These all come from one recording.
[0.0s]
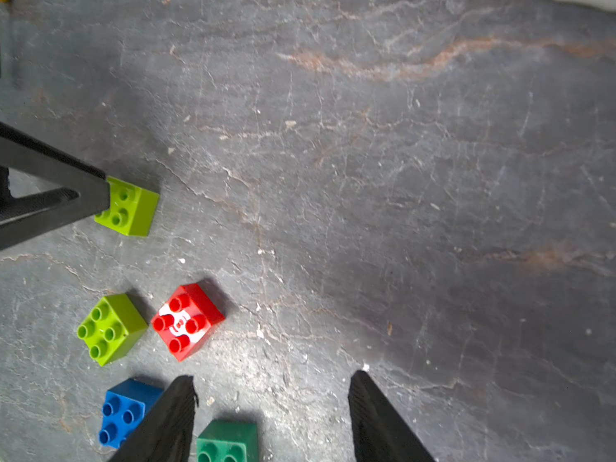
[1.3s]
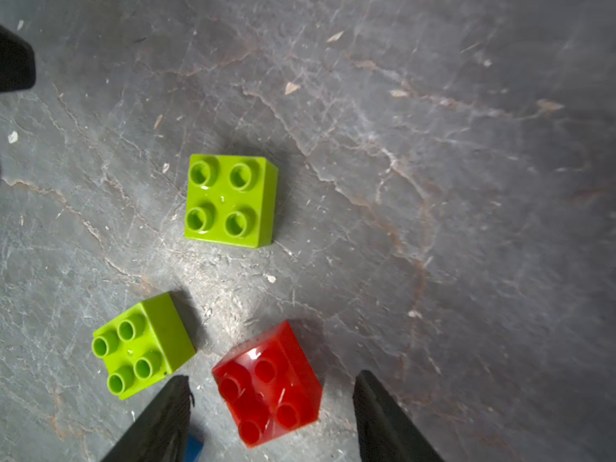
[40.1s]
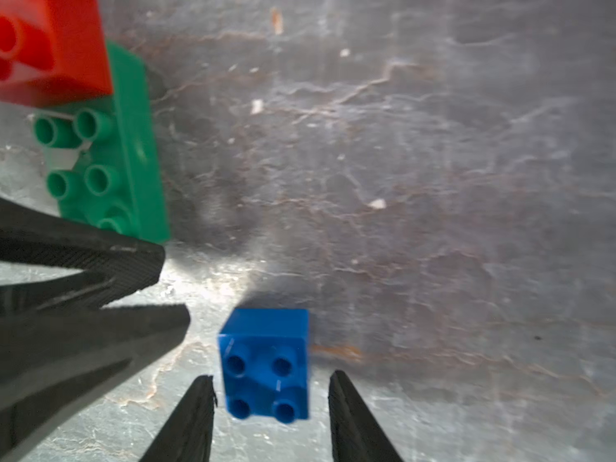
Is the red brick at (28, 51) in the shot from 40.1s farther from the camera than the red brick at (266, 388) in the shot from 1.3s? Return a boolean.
false
